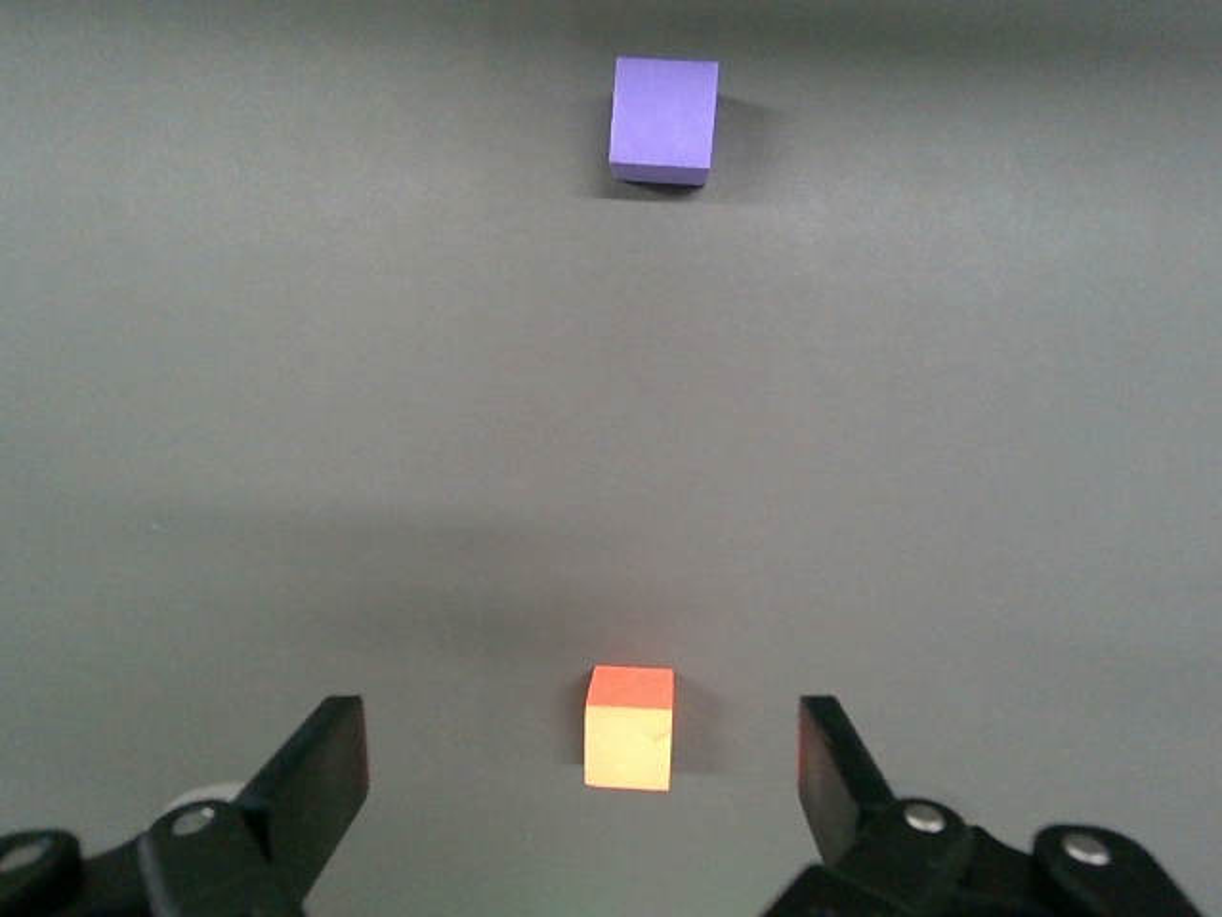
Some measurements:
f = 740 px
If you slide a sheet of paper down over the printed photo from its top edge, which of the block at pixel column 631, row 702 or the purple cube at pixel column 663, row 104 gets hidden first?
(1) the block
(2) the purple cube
2
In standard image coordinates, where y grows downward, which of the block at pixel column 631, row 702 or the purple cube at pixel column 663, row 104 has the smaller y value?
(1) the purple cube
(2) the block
1
